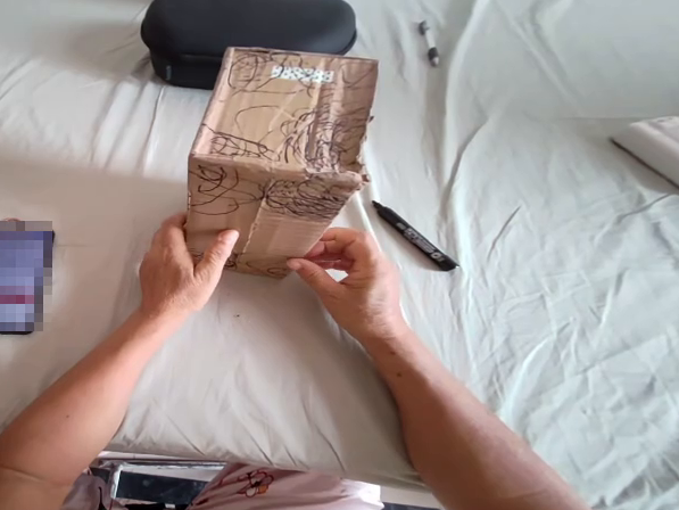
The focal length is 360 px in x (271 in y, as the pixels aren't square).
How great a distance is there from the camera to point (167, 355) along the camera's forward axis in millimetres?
317

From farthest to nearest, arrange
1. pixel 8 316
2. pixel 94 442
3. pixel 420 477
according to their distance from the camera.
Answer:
1. pixel 420 477
2. pixel 8 316
3. pixel 94 442

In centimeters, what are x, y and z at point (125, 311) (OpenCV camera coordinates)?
(-20.4, 7.6, 32.2)

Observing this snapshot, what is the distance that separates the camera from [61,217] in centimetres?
34.8

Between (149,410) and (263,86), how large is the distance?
36.1 cm

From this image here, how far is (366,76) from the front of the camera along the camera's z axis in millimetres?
298

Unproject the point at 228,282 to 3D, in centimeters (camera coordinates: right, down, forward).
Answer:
(-11.0, 3.8, 38.6)

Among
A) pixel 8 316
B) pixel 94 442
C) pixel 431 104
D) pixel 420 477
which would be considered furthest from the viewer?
pixel 431 104

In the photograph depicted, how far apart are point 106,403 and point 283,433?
6.51 inches

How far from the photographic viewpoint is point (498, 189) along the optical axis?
593mm

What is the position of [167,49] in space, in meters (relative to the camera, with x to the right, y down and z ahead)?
(-0.220, -0.377, 0.481)

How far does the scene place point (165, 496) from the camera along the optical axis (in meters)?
0.610

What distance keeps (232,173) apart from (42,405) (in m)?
0.276

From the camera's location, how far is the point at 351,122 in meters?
0.277

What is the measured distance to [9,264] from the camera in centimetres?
30.5

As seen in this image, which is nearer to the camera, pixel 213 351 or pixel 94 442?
pixel 94 442

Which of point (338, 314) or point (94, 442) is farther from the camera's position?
point (338, 314)

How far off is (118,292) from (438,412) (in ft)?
1.019

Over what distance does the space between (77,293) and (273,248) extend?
215 millimetres

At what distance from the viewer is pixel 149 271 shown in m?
0.304

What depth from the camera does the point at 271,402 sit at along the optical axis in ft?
1.095

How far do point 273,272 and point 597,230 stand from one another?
1.279 ft
